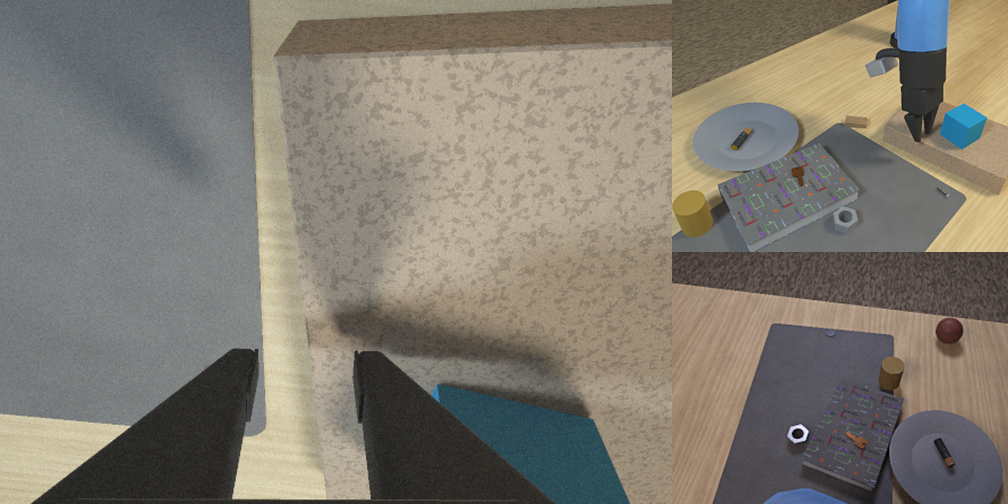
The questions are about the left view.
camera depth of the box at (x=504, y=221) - 0.10 m
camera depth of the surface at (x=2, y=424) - 0.23 m
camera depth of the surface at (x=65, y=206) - 0.15 m
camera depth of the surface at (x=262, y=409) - 0.21 m
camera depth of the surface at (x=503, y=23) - 0.10 m
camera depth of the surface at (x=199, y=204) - 0.15 m
